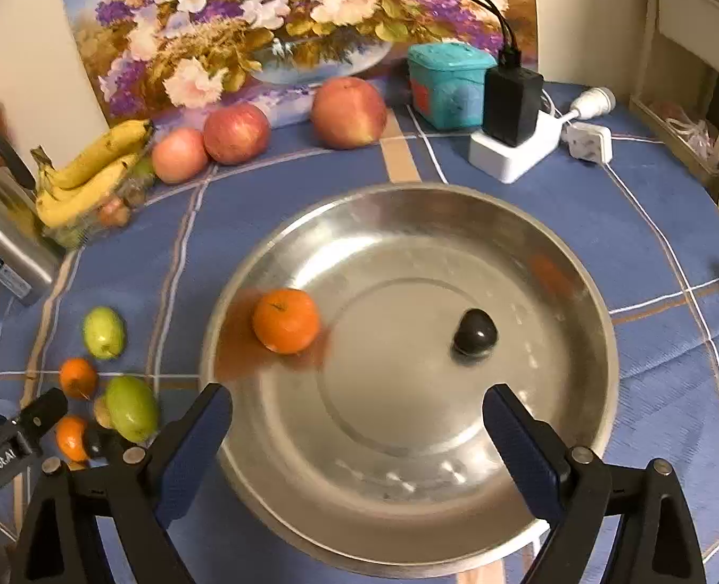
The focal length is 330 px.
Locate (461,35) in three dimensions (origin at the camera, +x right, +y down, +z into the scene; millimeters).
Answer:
(121, -304, 284)

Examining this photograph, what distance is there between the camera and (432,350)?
188mm

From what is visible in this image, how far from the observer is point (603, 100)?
291mm

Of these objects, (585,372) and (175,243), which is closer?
(585,372)

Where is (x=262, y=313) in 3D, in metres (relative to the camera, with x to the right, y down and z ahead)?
(-0.056, 0.012, 0.182)

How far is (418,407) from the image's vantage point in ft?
0.56

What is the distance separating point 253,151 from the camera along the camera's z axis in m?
0.32

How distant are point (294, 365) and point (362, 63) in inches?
13.22

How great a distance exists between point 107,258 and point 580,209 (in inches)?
18.91

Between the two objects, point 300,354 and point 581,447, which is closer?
point 581,447

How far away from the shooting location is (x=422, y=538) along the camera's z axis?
12.2cm

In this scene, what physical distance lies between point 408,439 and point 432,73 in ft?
1.00

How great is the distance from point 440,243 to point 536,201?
0.10 m

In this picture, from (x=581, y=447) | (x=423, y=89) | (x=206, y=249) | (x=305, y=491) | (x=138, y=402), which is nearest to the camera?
(x=581, y=447)

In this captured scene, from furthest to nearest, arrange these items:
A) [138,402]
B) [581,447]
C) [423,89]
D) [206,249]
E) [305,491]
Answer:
[423,89], [206,249], [138,402], [305,491], [581,447]

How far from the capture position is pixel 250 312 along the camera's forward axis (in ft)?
0.65

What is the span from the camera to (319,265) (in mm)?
225

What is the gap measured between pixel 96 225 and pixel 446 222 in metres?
0.41

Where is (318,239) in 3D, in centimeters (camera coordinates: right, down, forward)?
(-2.8, -3.6, 22.3)

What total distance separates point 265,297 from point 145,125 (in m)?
0.28

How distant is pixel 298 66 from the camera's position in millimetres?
309

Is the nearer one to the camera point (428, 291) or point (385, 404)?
point (385, 404)

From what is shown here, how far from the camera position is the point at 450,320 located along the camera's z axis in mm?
196
